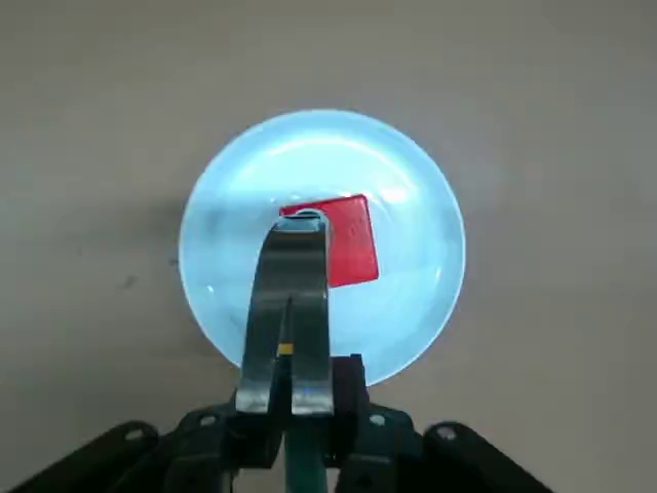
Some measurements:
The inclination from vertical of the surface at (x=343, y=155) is 86°.
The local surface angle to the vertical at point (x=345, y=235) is 86°.
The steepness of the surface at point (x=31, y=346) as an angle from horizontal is 0°.
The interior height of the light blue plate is 1.5 cm.
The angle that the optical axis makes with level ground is 84°.
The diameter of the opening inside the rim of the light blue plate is 17.9 cm.
